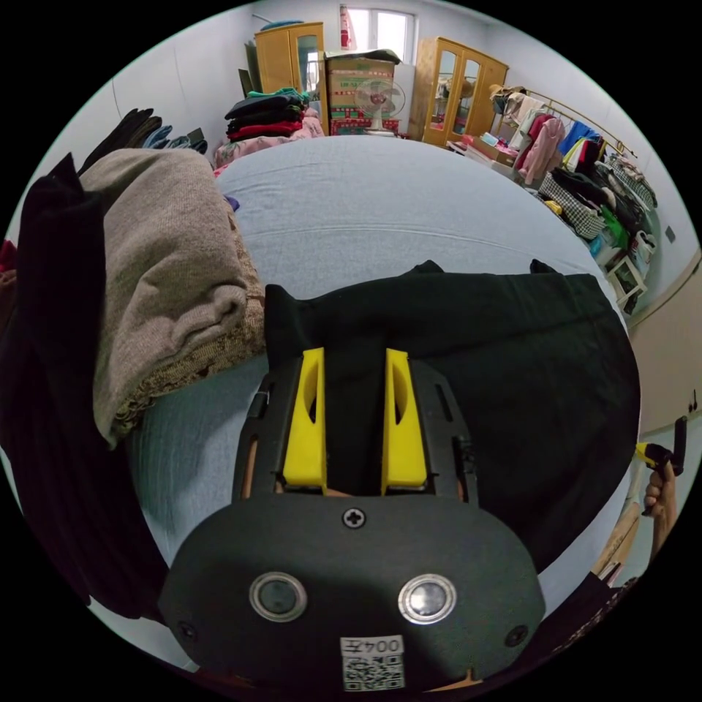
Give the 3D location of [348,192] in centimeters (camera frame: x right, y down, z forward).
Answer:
(-0.7, -27.3, 27.7)

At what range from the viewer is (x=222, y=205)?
0.119 metres

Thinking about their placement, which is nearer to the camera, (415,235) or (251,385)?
(251,385)

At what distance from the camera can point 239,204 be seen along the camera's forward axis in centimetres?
27.0

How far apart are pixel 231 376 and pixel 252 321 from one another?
6.9 cm

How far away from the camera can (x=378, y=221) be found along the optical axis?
0.814 ft

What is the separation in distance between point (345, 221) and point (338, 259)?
0.078 meters

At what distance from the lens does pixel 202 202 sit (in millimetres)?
98

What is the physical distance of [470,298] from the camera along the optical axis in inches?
7.48

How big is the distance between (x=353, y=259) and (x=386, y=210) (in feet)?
0.401

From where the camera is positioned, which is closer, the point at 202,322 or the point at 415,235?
the point at 202,322

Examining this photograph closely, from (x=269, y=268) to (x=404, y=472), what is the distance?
24.4cm

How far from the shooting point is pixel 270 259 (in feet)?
0.737

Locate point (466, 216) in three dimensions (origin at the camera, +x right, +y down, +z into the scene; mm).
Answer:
(187, -234, 262)

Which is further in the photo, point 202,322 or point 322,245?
point 322,245

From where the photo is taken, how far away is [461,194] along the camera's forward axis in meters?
0.288

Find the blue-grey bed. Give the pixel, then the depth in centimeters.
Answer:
(380,205), 26.2 centimeters

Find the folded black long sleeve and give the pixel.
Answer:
(511, 381)

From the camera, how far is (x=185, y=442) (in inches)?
6.04
